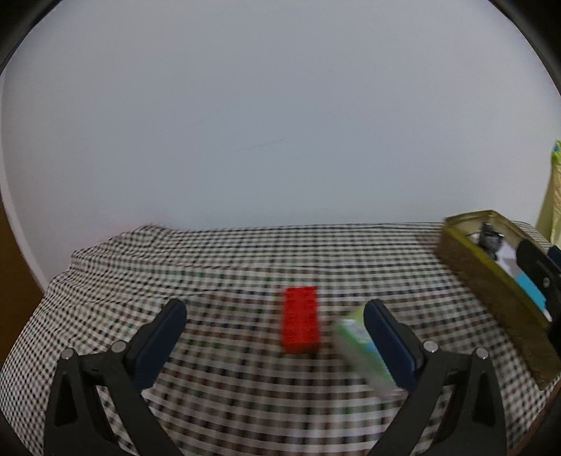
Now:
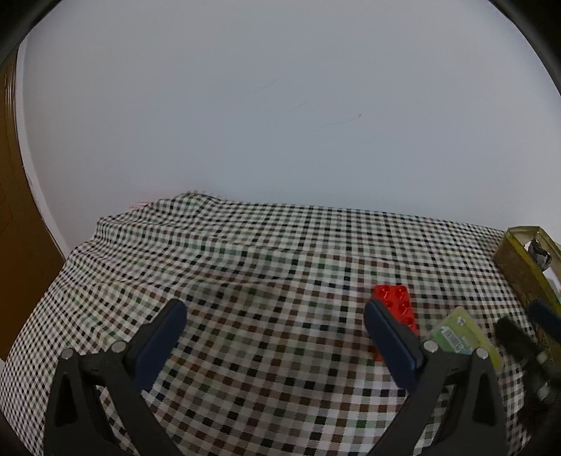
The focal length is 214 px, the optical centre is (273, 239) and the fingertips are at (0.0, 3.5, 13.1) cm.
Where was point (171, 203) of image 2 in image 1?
[131, 236]
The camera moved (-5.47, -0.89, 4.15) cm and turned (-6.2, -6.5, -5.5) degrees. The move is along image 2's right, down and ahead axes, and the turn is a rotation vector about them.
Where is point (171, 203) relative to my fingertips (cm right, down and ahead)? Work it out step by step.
Match in image 1: (131, 236)
Lens distortion: too large to triangulate
Depth ≈ 30.2 cm
Right of the camera ≈ -15.8 cm
Down from the camera ≈ -5.5 cm
Offset = (right, down, depth) - fingertips = (-15.8, -5.5, 30.2) - (0.0, 3.5, 13.1) = (-15.8, -9.0, 17.1) cm
If I closed now, would that point be between the fingertips? no
